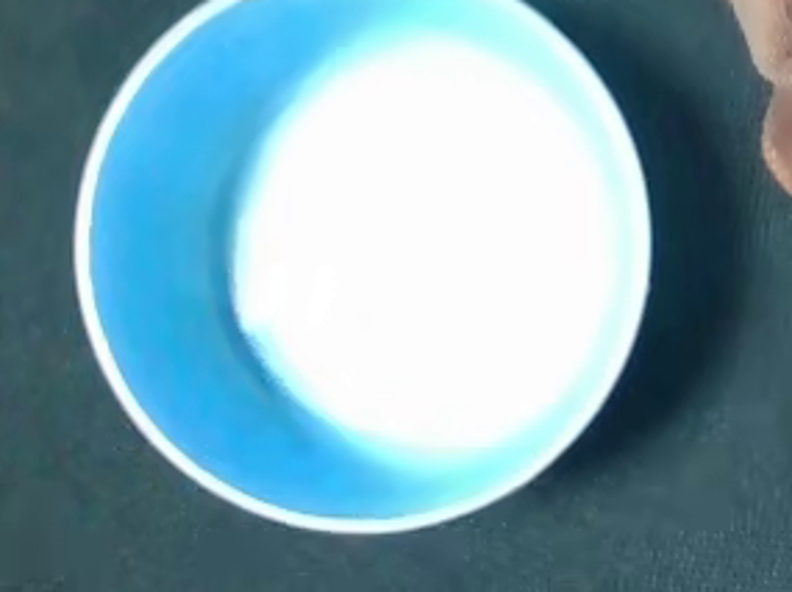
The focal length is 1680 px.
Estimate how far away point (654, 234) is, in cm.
39.1
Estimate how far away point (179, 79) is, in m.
0.349
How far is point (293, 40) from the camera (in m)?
0.366
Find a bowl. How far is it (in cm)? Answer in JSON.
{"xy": [365, 226], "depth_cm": 38.5}
